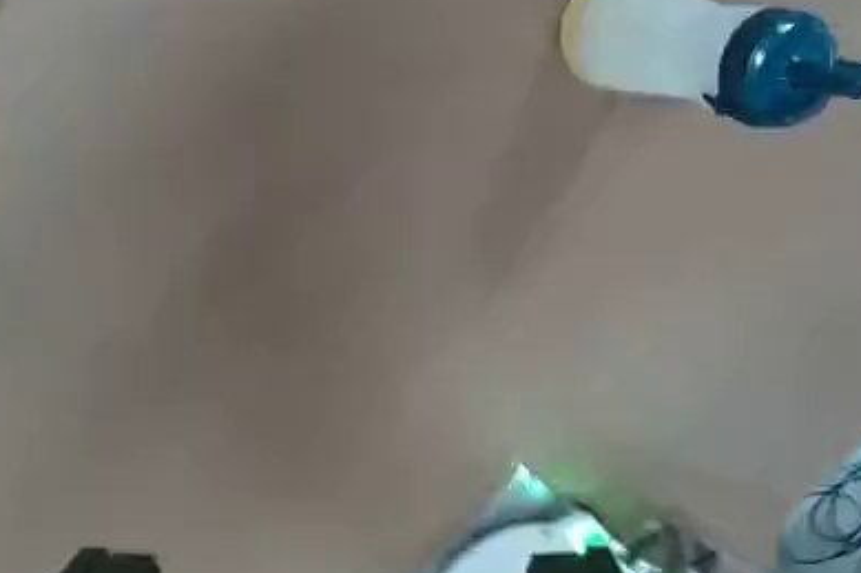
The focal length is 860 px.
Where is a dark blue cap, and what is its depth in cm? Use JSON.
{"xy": [782, 65], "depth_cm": 38.2}
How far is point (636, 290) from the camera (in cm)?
61.8
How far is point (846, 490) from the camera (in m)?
1.963
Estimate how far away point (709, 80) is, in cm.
40.7
